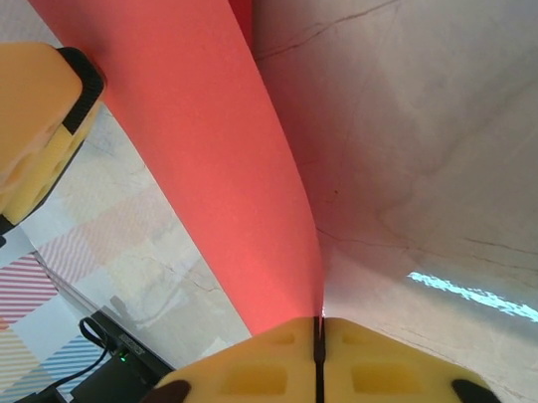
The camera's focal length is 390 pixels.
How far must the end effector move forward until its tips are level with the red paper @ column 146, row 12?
It's 3.9 centimetres.

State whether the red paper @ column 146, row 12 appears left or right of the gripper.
Left, I think.

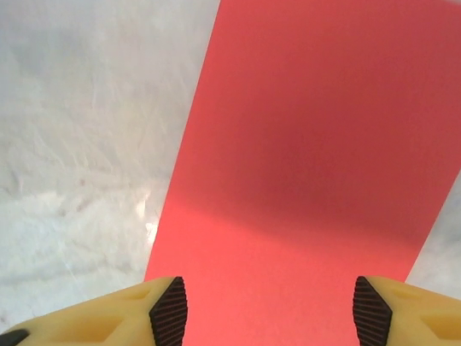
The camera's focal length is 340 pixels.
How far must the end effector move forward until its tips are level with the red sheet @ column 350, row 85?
It's 4.8 centimetres.

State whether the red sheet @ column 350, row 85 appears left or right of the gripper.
Right, I think.

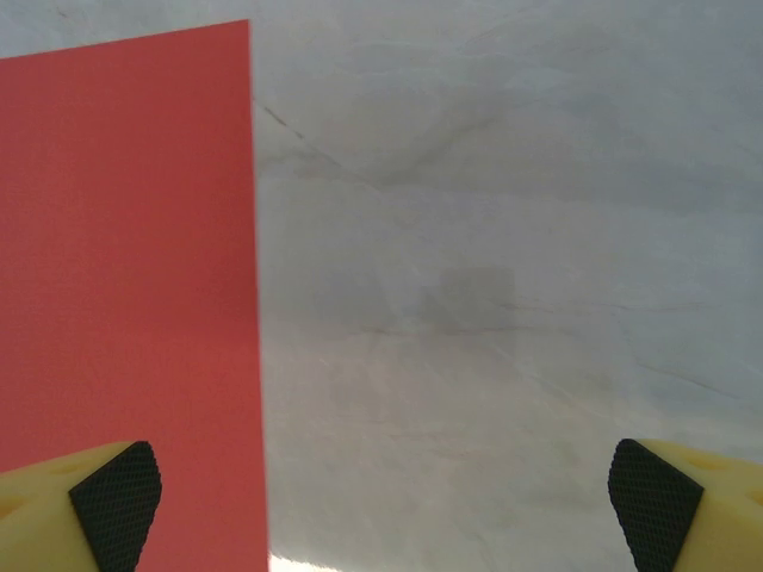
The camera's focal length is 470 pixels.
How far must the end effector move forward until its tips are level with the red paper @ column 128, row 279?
It's 7.6 centimetres.

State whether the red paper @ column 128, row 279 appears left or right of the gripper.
Left, I think.

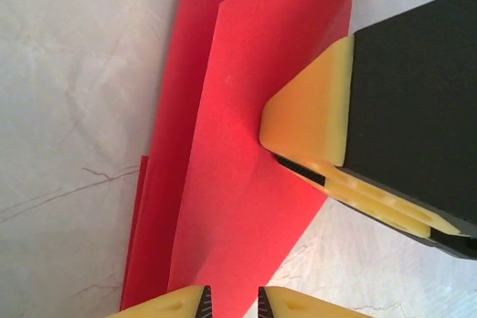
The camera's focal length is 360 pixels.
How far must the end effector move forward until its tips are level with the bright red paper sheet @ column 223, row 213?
It's 3.1 centimetres.

